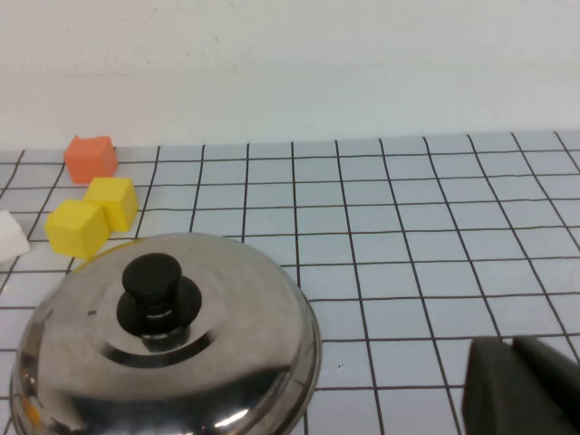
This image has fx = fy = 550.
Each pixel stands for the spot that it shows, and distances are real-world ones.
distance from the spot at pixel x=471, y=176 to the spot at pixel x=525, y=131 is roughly 0.111 m
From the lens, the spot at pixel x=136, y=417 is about 0.307 m away.
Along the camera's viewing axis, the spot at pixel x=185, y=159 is 0.583 m out.
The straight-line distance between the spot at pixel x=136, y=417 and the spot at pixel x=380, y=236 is 0.269 m.
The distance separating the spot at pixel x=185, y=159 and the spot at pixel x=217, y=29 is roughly 0.138 m.
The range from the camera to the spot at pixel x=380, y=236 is 0.494 m.
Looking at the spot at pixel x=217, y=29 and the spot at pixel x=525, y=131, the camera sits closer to the spot at pixel x=217, y=29.
